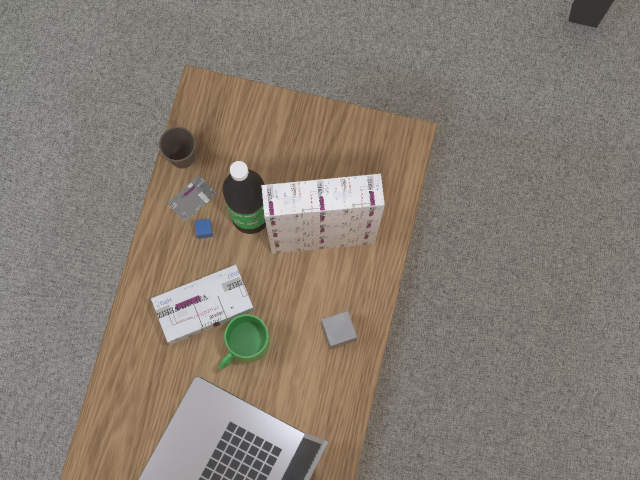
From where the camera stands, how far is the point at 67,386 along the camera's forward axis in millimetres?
2529

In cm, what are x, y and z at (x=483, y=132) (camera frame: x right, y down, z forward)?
(46.1, -30.3, 269.9)

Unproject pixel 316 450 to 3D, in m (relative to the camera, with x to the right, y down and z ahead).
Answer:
(-0.006, 0.351, 1.595)

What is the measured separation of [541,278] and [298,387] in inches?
40.39

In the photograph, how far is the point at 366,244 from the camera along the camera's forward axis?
6.188 feet

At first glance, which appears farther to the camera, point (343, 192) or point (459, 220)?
point (459, 220)

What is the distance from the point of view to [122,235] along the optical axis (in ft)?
8.61

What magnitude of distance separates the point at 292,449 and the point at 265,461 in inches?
2.15

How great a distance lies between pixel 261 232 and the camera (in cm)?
189.3

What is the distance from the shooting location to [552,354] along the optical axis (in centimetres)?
255.4

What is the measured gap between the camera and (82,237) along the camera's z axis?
2623 mm

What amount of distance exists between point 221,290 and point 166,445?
1.004 ft

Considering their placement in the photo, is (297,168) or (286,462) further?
(297,168)

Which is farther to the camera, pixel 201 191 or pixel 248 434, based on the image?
pixel 201 191

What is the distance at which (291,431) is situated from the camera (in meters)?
1.79

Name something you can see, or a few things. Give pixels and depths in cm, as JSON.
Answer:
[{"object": "block", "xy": [339, 330], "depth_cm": 179.5}, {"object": "cube", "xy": [203, 228], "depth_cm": 186.4}]

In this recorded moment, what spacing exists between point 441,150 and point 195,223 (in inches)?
40.56

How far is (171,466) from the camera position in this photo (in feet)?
5.83
